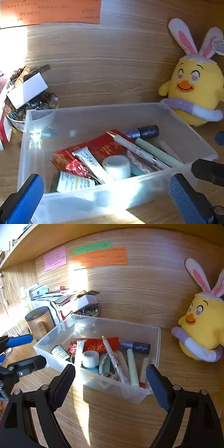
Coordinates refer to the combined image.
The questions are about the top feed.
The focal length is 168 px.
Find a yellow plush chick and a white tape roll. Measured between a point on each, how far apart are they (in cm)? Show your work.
Yellow plush chick: at (196, 89), depth ≈ 33.0 cm
White tape roll: at (117, 165), depth ≈ 22.1 cm
Offset across the image ≈ 23.3 cm
Depth offset = 33.0 - 22.1 = 10.9 cm
Straight-line distance = sqrt(offset across the image^2 + depth offset^2) = sqrt(23.3^2 + 10.9^2) = 25.7 cm
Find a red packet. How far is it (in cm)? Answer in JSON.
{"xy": [106, 148], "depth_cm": 27.0}
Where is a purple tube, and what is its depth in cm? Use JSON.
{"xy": [142, 132], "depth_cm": 31.6}
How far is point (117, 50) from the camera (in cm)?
35.6
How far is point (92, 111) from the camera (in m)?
0.278
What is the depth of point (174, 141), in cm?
29.4
